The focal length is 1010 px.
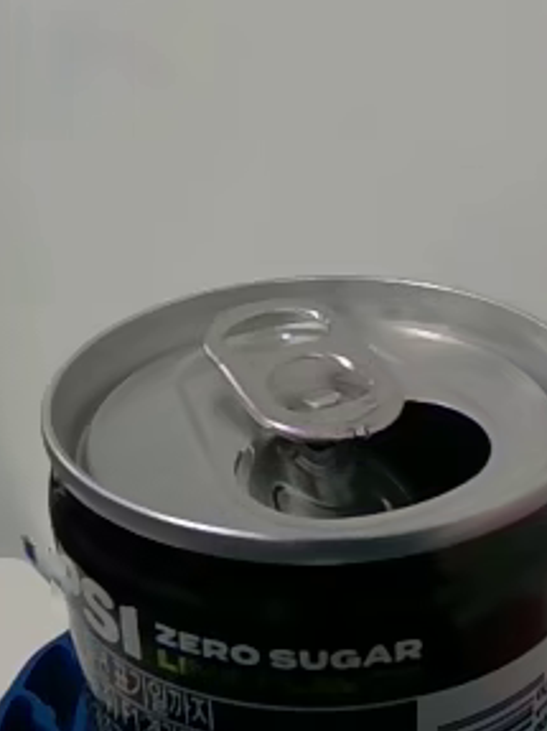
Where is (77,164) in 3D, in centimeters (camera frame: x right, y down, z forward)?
(-10.6, -11.0, 54.7)

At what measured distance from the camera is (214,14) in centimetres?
39.7

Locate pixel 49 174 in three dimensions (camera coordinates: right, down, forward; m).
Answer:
(-0.130, -0.112, 0.583)

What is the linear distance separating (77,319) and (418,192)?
1.079 feet

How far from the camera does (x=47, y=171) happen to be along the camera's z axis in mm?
586

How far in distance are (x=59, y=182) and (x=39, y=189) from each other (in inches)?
1.43

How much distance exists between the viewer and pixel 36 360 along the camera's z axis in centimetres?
68.8

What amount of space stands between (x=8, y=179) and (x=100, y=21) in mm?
191

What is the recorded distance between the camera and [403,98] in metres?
0.317

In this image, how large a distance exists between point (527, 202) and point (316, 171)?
0.102 m

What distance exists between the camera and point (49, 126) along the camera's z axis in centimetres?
56.5

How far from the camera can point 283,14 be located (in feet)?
1.180

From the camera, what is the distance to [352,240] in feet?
1.178

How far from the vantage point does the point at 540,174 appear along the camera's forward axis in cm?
27.8

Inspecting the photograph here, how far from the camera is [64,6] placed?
50.9cm

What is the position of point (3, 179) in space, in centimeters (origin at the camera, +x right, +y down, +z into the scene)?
(-17.5, -12.2, 65.5)
